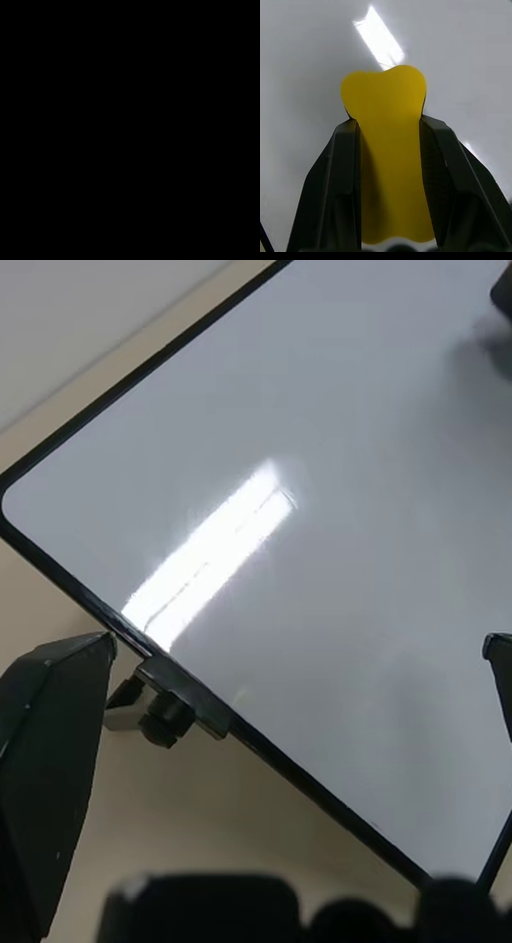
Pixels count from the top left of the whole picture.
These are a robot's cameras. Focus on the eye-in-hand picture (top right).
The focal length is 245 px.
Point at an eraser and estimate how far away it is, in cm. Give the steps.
Location: (382, 101)
Opposite edges: (382, 72), (390, 238)
Apparent size = √((390 − 382)² + (238 − 72)²) = 166 px
True size ≈ 6.3 cm
Depth = focal length × true size ÷ apparent size = 245 × 6.3 ÷ 166 = 9.3 cm
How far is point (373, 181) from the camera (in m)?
0.091
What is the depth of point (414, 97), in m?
0.096
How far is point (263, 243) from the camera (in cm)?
14.4
